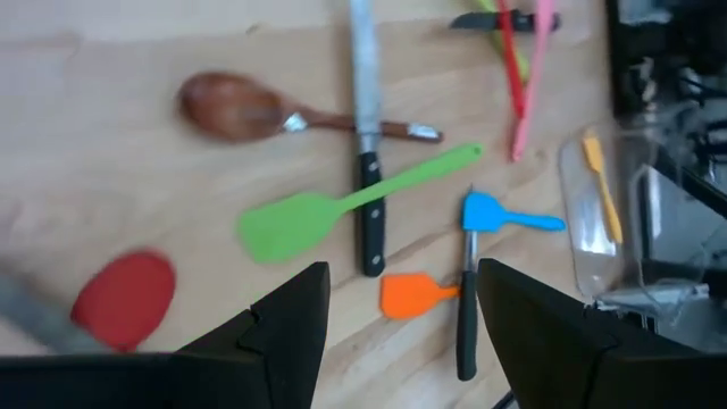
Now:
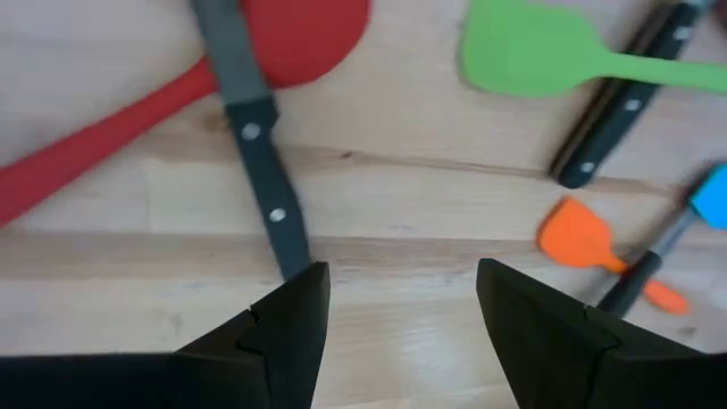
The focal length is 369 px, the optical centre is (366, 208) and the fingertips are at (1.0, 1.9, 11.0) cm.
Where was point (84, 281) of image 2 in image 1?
out of view
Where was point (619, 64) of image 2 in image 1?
[349, 202]
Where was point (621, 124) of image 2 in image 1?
[378, 225]
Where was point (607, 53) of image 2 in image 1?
[337, 201]
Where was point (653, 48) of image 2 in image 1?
[364, 181]
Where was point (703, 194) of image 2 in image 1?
[467, 218]
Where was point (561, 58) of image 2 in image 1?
[312, 219]
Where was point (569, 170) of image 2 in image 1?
[368, 267]
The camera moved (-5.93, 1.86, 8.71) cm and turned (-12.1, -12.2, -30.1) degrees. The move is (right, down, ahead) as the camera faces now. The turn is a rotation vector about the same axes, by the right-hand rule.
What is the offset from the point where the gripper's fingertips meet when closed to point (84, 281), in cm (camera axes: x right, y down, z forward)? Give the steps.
Same point in image 1: out of view, so can't triangulate
Estimated depth: about 16.6 cm
Right of the camera: about -12.9 cm
Down from the camera: about 3.3 cm
Offset = (right, down, depth) - fingertips = (-12.9, 3.3, 16.6) - (1.0, 1.9, 11.0) = (-13.9, 1.4, 5.6) cm
Between the fingers? no
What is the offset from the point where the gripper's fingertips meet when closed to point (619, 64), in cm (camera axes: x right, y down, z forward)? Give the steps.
Same point in image 1: (349, 202)
Lens distortion: small
Corrected for the turn = (349, 202) rotated by (12.1, 12.2, 30.1) degrees = (452, 138)
Parallax in x = 452 - 619 = -167 px
Pixels from centre = 452 - 366 = 86 px
Depth = (focal length * move right - pixels from centre * move ahead) / parallax = (369 * (-5.93) - 86 * 8.71) / (-167) = (-2188.17 - 749.06) / (-167) = -2937.23 / (-167) = 17.6 cm
Right of the camera: about 12.3 cm
Down from the camera: about -7.0 cm
Offset = (right, down, depth) - fingertips = (12.3, -7.0, 17.6) - (1.0, 1.9, 11.0) = (11.3, -8.9, 6.6) cm
Between the fingers? no
